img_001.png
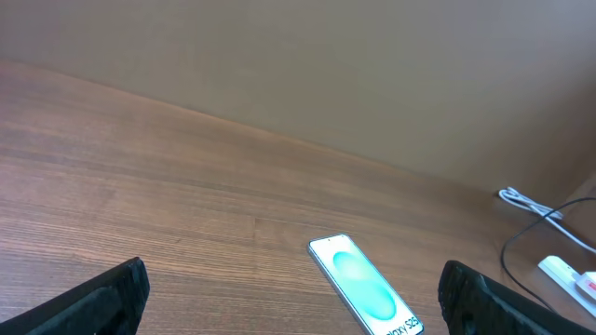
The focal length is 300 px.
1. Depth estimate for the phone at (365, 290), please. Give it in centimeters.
34
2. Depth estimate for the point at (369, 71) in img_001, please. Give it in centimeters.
60
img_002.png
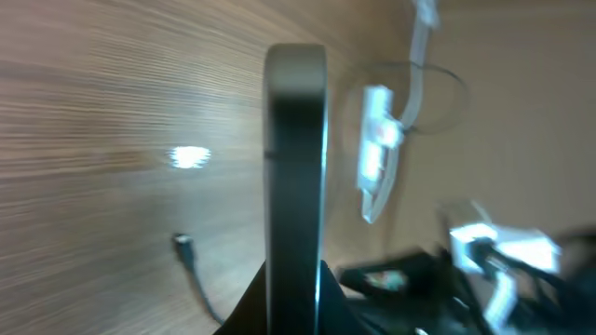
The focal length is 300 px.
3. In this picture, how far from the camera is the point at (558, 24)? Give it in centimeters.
68
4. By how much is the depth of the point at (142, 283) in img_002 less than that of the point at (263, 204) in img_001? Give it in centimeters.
18
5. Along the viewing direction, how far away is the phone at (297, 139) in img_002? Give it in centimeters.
5
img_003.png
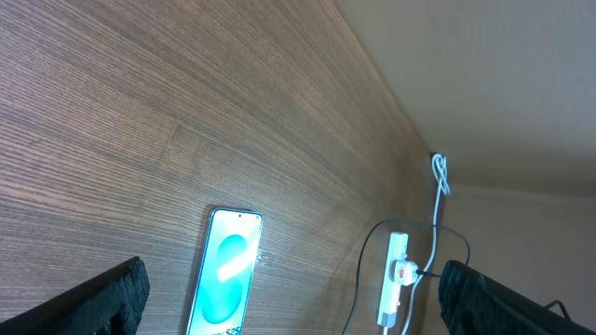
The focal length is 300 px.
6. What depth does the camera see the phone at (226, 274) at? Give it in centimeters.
32
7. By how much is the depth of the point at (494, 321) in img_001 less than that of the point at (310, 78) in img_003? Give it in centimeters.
35
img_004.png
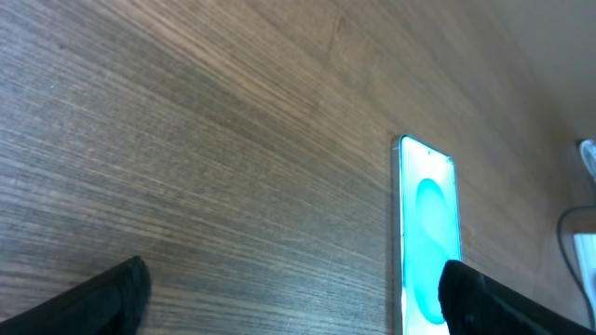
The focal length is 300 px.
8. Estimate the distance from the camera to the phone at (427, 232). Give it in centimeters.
20
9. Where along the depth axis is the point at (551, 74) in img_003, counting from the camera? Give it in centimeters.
46
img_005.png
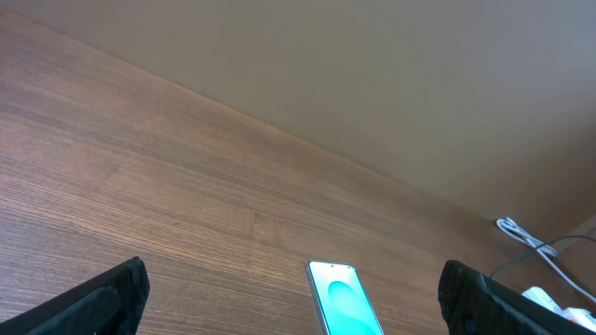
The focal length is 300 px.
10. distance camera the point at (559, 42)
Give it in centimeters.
58
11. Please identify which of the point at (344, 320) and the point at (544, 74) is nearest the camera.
point at (344, 320)
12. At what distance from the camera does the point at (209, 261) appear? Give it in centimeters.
29
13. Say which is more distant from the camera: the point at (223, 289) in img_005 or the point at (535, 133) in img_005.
point at (535, 133) in img_005
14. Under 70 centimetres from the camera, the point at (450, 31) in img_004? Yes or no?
Yes.
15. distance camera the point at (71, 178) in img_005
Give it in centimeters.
29
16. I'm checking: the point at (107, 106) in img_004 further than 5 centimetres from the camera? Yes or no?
Yes.
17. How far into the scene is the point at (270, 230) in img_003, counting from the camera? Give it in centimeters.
38
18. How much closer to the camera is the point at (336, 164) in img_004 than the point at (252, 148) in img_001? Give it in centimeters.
37
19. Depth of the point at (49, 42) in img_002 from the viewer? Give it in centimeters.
16
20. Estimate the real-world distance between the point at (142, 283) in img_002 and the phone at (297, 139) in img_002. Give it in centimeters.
25
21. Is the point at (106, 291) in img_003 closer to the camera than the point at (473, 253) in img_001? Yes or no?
Yes.
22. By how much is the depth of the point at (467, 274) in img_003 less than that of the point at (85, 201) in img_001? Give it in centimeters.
23
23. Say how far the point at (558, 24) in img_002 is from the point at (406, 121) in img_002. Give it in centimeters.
38
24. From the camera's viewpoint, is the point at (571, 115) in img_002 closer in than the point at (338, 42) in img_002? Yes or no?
No.
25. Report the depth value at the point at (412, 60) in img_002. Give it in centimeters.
74
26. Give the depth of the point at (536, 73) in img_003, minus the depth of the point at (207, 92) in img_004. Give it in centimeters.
34
